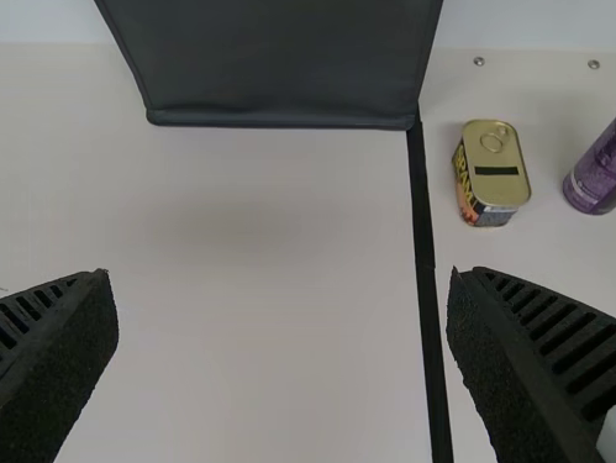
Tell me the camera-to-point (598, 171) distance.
It's about 44.8 centimeters away.
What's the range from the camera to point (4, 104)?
Approximately 56.4 centimeters.
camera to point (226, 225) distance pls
49.0 centimeters or so.
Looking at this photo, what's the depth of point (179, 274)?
Somewhere near 46.6 centimeters.
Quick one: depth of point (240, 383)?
It's roughly 41.9 centimeters from the lens.
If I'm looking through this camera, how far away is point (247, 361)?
The depth is 42.8 centimeters.
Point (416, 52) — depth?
It's 45.6 centimeters away.
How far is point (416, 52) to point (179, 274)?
Roughly 30.6 centimeters.
